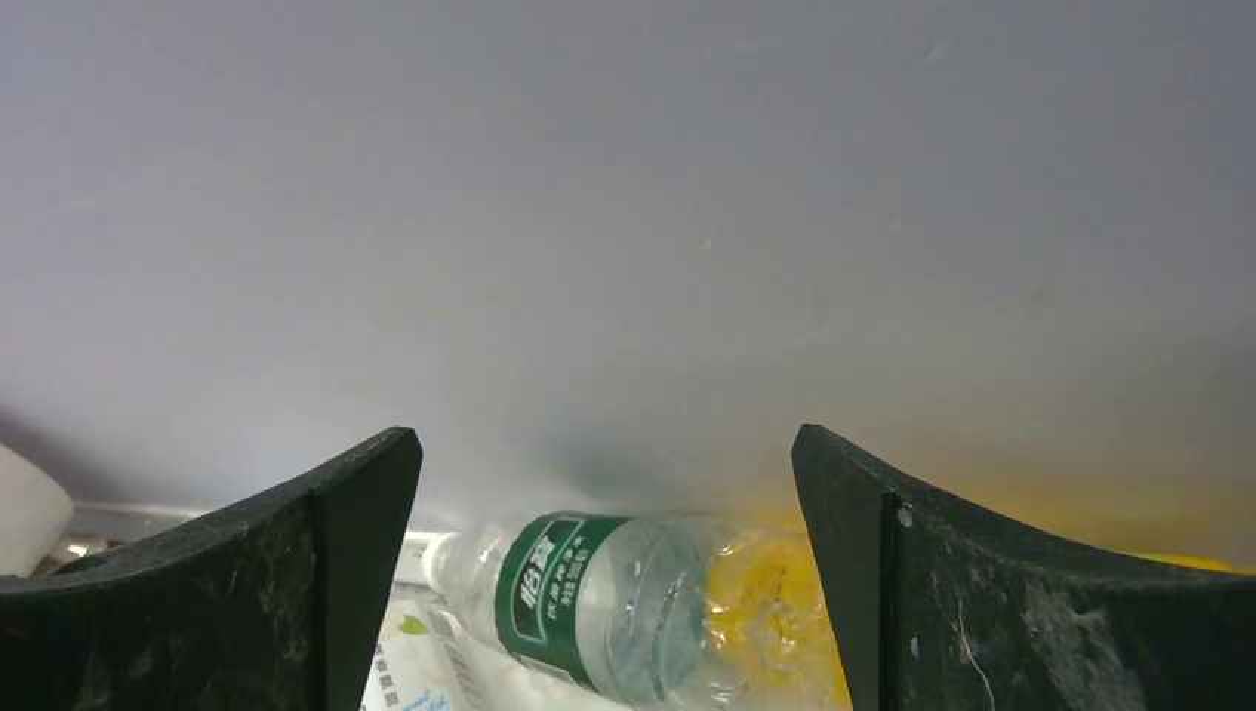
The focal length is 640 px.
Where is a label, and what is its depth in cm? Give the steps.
Position in the image: (551, 551)
Edge pixels: (540, 670), (570, 513)
Size in the image = √((570 − 540)² + (670 − 513)²) = 160 px
True size ≈ 5.6 cm
Distance from the camera = focal length × true size / size in the image = 640 × 5.6 / 160 = 22.4 cm
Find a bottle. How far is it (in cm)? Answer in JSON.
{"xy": [573, 588], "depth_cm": 21.7}
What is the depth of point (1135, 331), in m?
0.135
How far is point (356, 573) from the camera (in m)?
0.115
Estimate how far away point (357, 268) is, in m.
0.178
